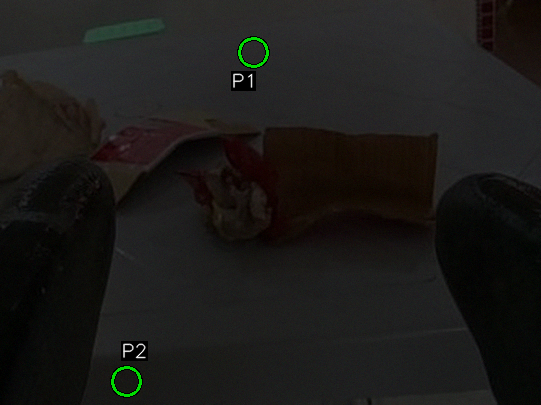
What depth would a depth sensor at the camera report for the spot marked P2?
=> 318 mm
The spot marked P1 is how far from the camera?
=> 835 mm
